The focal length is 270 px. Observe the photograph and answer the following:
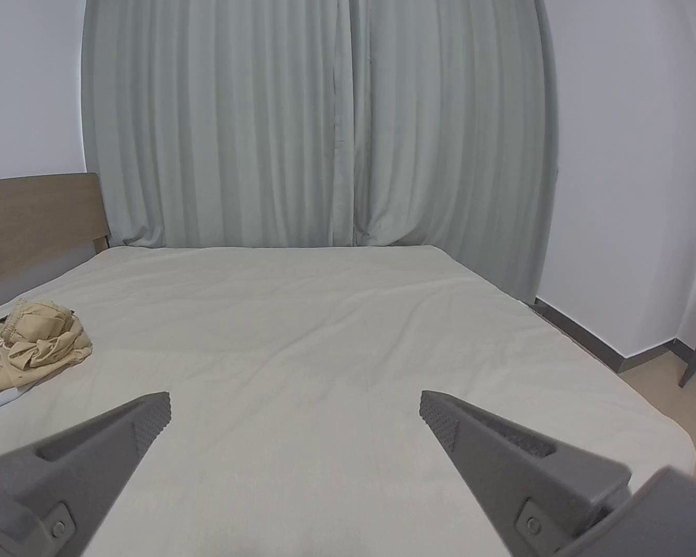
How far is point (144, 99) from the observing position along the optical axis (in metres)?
1.002

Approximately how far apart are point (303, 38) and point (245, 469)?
5.364ft

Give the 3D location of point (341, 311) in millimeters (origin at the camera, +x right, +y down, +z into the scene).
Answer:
(-18, 94, 778)

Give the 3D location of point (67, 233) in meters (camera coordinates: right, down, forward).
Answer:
(-1.382, -0.208, 0.882)

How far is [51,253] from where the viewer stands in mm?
783

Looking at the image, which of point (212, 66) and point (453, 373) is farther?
point (212, 66)

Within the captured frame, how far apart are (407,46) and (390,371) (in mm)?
1495

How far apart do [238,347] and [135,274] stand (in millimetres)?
722

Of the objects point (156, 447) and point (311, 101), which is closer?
point (156, 447)

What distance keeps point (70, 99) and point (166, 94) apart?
24.25 inches

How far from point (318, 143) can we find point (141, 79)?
1.058 metres

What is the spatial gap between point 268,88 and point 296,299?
1.063 meters

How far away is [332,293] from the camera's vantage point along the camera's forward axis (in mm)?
889

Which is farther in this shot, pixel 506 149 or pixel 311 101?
pixel 506 149

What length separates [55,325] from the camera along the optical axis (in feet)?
1.277

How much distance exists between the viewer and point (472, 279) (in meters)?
1.089

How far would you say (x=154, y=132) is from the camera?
1078mm

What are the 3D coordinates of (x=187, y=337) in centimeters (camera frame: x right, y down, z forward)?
(-38.8, 15.3, 58.3)

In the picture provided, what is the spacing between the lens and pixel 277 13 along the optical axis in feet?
3.172

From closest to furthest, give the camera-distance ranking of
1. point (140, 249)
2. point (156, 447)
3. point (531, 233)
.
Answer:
point (156, 447), point (140, 249), point (531, 233)

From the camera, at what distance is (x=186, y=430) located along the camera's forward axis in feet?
1.157

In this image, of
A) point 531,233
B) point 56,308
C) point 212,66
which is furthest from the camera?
point 531,233

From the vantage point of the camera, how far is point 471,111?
4.177 feet
